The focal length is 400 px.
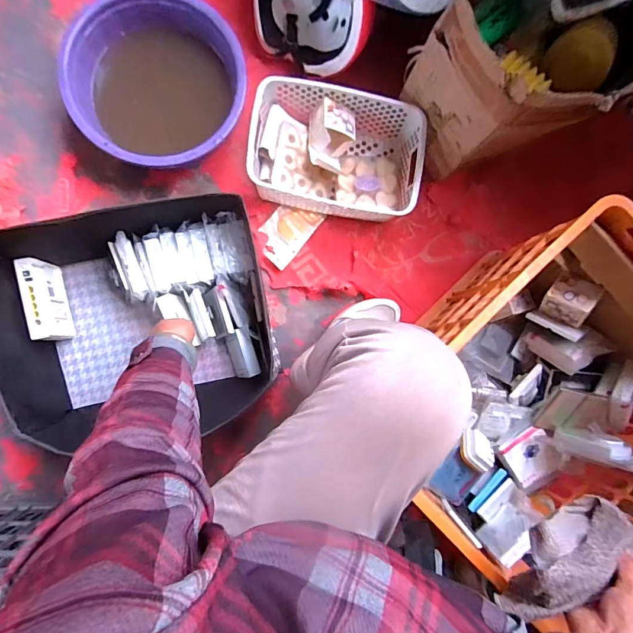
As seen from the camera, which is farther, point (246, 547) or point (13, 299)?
point (13, 299)

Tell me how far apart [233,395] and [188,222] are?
0.309 meters

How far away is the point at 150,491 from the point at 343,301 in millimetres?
588

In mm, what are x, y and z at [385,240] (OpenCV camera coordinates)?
(135, -146, 813)

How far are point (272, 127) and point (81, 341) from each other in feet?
1.744

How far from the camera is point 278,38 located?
779mm

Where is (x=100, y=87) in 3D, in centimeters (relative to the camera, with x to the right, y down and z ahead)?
(-39.2, -40.9, 75.0)

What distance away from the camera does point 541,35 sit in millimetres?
692

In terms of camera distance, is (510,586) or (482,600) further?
(510,586)

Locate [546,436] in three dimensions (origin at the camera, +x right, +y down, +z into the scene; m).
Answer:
(0.405, 0.216, 0.705)

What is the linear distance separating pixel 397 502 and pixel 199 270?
1.630 ft

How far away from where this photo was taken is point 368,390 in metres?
0.308

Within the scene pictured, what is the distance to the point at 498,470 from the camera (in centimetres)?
72.4

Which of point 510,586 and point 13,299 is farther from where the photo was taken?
point 13,299

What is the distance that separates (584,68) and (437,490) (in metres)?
0.710

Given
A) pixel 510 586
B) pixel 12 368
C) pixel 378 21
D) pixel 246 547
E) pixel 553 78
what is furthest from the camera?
pixel 378 21

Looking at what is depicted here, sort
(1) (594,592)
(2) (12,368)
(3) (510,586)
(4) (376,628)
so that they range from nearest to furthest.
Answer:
1. (4) (376,628)
2. (1) (594,592)
3. (3) (510,586)
4. (2) (12,368)

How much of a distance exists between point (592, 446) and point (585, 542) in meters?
0.247

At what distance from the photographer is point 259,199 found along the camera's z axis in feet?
2.612

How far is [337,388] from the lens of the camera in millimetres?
330

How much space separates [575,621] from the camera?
1.277ft

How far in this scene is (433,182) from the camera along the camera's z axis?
0.833 m

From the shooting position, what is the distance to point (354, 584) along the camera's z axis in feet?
0.737
